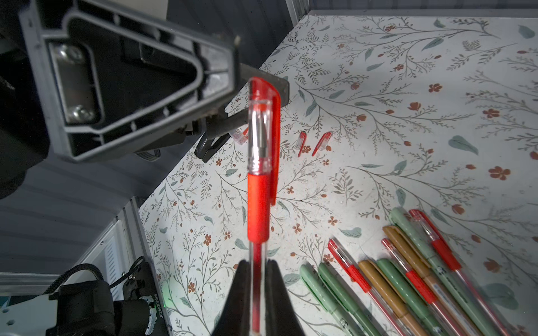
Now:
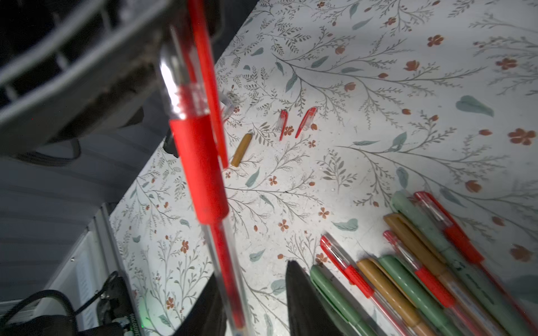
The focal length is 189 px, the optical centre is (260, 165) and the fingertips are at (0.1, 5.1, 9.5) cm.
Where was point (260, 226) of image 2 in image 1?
[276, 228]
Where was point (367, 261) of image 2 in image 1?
[367, 263]
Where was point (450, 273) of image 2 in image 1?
[434, 276]
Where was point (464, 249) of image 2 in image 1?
[447, 258]
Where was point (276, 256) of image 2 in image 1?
[289, 253]
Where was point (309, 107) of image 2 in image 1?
[325, 132]
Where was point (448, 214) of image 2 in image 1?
[436, 230]
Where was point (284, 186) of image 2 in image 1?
[300, 196]
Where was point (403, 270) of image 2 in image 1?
[396, 271]
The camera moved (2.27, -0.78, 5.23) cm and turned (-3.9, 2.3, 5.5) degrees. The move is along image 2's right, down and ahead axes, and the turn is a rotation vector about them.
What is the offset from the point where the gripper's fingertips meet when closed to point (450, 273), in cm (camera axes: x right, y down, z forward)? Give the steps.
Same point in image 1: (434, 276)
Lens distortion: small
Corrected for the turn = (434, 276) rotated by (3.9, -2.3, -5.5) degrees = (424, 240)
Shift in y = 240 − 273 = -33 px
Pixels from centre = 240 − 165 = 75 px
Depth = (focal length × move down − pixels from centre × move ahead) ÷ shift = (189 × (-0.78) − 75 × 5.23) ÷ (-33) = (-147.42 − 392.25) ÷ (-33) = -539.67 ÷ (-33) = 16.4 cm
Right of the camera ≈ 16.6 cm
Down from the camera ≈ 8.9 cm
From the fingertips = (right, down, depth) − fingertips = (16.6, 8.9, 16.4) − (0.1, 5.1, 9.5) = (16.5, 3.8, 6.9) cm
Between the fingers? no
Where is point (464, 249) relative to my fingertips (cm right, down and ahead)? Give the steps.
Same point in image 1: (447, 258)
Lens distortion: small
Corrected for the turn = (447, 258) rotated by (3.9, -2.3, -5.5) degrees = (435, 223)
Shift in x = 435 − 464 = -29 px
Pixels from centre = 435 − 260 = 175 px
Depth = (focal length × move right − pixels from centre × move ahead) ÷ shift = (189 × 2.27 − 175 × 5.23) ÷ (-29) = (429.03 − 915.25) ÷ (-29) = -486.22 ÷ (-29) = 16.8 cm
Right of the camera ≈ 18.2 cm
Down from the camera ≈ 7.1 cm
From the fingertips = (right, down, depth) − fingertips = (18.2, 7.1, 16.8) − (0.1, 5.1, 9.5) = (18.1, 2.0, 7.3) cm
Between the fingers? no
